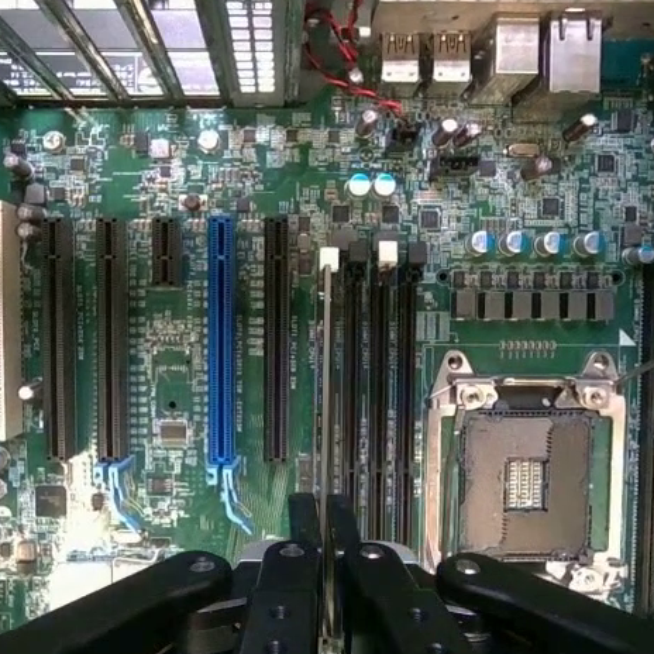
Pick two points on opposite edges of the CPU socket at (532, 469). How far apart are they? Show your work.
Real size ≈ 7.7 cm
Edge pixels: (423, 468), (623, 471)
Size in pixels = √((623 - 423)² + (471 - 468)²) = 200 px
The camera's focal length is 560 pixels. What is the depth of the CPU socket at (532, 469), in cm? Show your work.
Distance from the camera = focal length × real size / size in pixels = 560 × 7.7 / 200 = 21.6 cm
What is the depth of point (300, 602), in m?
0.09
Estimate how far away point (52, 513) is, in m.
0.21
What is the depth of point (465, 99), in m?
0.21
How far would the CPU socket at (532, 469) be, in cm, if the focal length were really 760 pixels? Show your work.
Distance from the camera = focal length × real size / size in pixels = 760 × 7.7 / 200 = 29.3 cm
